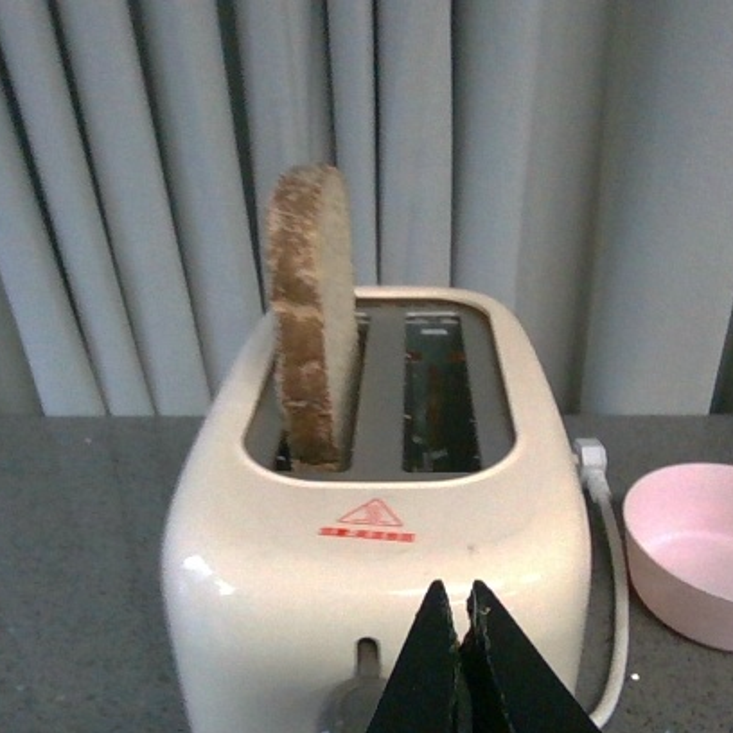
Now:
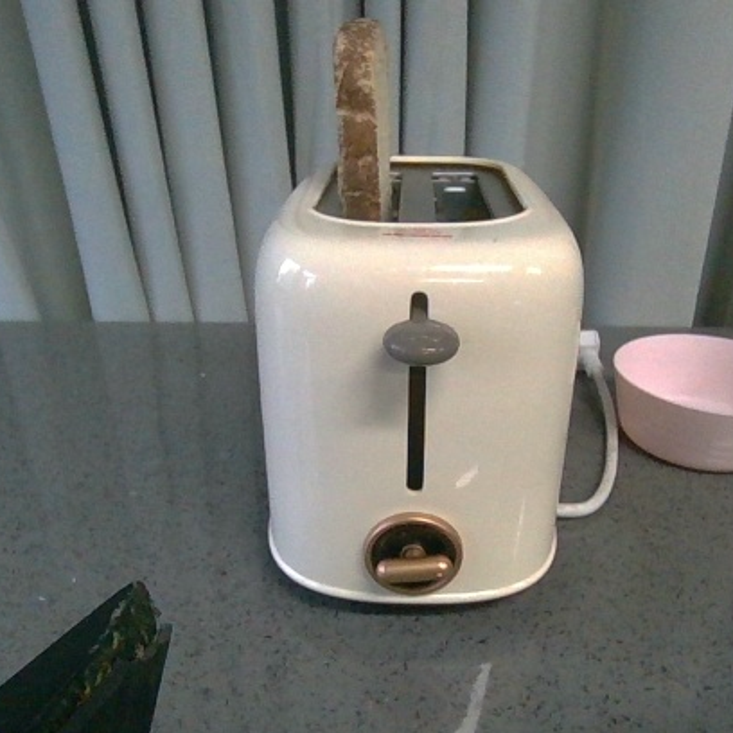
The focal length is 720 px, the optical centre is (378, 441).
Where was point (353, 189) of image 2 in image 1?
[296, 399]
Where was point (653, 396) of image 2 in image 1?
[669, 570]
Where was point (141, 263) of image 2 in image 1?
[91, 355]
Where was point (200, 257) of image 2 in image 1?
[156, 351]
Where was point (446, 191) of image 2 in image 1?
[423, 334]
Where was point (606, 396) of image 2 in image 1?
[614, 537]
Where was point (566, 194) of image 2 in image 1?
[566, 273]
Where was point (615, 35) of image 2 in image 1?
[621, 104]
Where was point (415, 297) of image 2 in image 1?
[362, 643]
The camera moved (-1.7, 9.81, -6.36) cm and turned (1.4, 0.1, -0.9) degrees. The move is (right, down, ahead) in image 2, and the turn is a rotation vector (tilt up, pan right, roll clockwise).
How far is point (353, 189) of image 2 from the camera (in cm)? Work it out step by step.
In image 1: (296, 399)
Lens distortion: small
With the camera's turn undone = (296, 399) rotated by (-1.4, -0.1, 0.9) degrees = (295, 415)
Disparity in y = 415 - 189 = 226 px
Pixels from centre = 415 - 441 = -26 px
Depth = (focal length · move down - pixels from centre · move ahead) / disparity = (720 · 9.81 - (-26) · (-6.36)) / 226 = (7063.2 - 165.36) / 226 = 6897.84 / 226 = 30.5 cm
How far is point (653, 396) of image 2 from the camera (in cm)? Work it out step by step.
In image 1: (669, 570)
Lens distortion: small
With the camera's turn undone = (669, 570) rotated by (-1.4, -0.1, 0.9) degrees = (667, 593)
Disparity in y = 593 - 396 = 197 px
Pixels from centre = 593 - 441 = 152 px
Depth = (focal length · move down - pixels from centre · move ahead) / disparity = (720 · 9.81 - 152 · (-6.36)) / 197 = (7063.2 - (-966.72)) / 197 = 8029.92 / 197 = 40.8 cm
